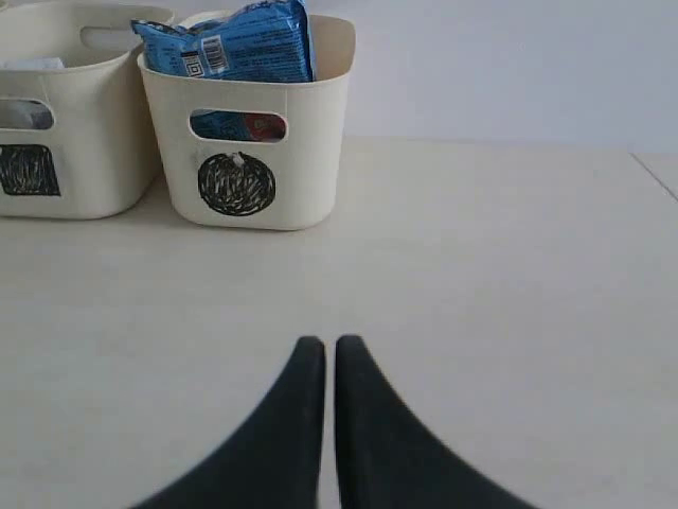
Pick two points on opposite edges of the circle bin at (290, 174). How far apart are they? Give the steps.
Physical size ≈ 15.7 cm
Edges: (162, 155), (343, 113)
Size in the image = sqrt((343 - 162)^2 + (155 - 113)^2) = 186 px
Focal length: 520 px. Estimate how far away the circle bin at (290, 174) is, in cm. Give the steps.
Depth = focal length * physical size / size in the image = 520 * 15.7 / 186 = 43.9 cm
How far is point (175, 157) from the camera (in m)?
0.442
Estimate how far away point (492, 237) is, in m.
0.488
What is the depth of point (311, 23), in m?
0.589
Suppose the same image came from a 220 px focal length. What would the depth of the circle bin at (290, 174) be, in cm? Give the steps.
Depth = focal length * physical size / size in the image = 220 * 15.7 / 186 = 18.6 cm
